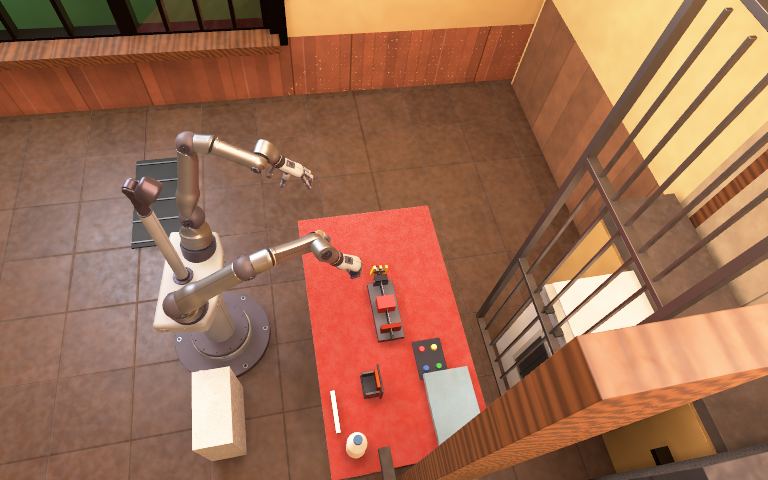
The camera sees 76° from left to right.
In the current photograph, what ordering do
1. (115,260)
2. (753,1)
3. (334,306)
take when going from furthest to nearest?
(115,260), (334,306), (753,1)

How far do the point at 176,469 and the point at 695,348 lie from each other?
8.837ft

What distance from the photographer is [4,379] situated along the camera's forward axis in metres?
2.711

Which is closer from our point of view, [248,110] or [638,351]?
[638,351]

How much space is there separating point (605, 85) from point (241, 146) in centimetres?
252.4

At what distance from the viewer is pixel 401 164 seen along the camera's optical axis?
371.8cm

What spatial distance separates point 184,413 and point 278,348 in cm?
60.3

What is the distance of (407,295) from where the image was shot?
2321 millimetres

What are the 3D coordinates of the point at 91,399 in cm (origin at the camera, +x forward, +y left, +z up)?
(269.8, 160.1, -87.3)

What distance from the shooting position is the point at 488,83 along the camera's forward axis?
4253 millimetres

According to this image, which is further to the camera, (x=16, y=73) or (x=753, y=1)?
(x=16, y=73)

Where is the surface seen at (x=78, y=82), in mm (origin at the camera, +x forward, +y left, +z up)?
(3496, 2167, 1117)

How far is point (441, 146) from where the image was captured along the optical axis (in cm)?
384.3

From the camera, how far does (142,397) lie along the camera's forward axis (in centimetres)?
272.5

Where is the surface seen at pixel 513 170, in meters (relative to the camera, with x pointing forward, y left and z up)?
(3.784, -0.994, 0.534)

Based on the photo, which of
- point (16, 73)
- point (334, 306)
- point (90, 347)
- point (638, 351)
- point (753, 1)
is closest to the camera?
point (638, 351)

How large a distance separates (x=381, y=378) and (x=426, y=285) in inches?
19.54

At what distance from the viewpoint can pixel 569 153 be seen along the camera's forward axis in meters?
3.532

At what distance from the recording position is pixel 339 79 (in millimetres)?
3935

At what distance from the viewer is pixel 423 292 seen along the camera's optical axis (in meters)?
2.336

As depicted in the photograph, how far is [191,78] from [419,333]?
105.40 inches

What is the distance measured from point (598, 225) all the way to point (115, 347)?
2.775m

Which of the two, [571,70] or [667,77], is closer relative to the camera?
[667,77]
